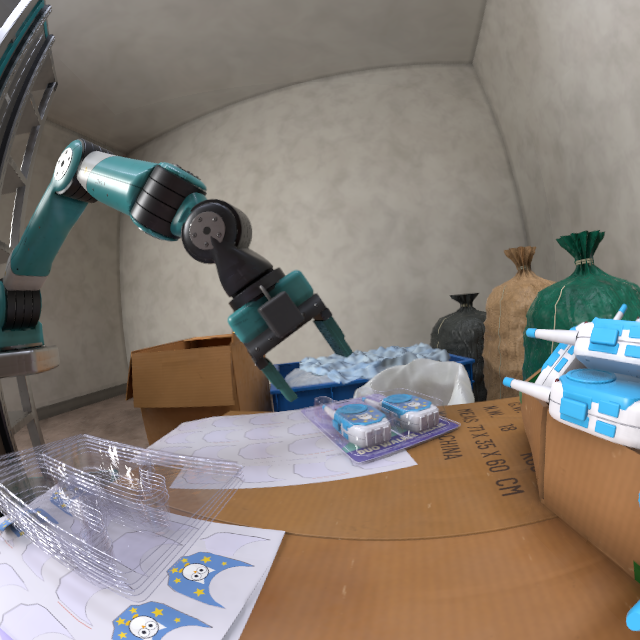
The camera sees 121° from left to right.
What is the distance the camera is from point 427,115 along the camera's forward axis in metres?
1.839

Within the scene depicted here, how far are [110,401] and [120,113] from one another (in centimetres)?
263.6

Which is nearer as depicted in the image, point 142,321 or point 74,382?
point 74,382

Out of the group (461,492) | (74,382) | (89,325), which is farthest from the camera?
(89,325)

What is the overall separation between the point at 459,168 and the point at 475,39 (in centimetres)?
117.7

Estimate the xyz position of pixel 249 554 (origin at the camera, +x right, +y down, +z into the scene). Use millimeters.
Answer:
(-49, 162, 162)

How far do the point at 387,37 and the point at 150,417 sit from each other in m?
2.674

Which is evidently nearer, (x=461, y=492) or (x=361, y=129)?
(x=461, y=492)

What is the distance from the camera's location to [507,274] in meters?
1.791

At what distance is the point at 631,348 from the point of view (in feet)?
0.353

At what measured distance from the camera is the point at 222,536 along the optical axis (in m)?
0.181

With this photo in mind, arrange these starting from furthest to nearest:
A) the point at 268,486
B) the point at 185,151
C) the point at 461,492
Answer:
the point at 185,151
the point at 268,486
the point at 461,492

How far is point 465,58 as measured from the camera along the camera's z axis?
163.9 cm

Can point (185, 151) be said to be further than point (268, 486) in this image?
Yes

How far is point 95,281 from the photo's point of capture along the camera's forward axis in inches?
90.42

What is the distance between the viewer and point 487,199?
1789 millimetres

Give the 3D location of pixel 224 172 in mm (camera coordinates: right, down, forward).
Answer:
(-803, -1240, 2258)

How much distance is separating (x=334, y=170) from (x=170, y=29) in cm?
163.5

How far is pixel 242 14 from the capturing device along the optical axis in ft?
3.949

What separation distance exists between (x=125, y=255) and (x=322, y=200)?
6.736 ft

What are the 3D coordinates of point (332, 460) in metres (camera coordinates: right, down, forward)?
(0.014, 0.153, 0.306)

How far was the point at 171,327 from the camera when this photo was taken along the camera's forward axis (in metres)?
2.455

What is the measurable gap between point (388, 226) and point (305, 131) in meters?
1.033
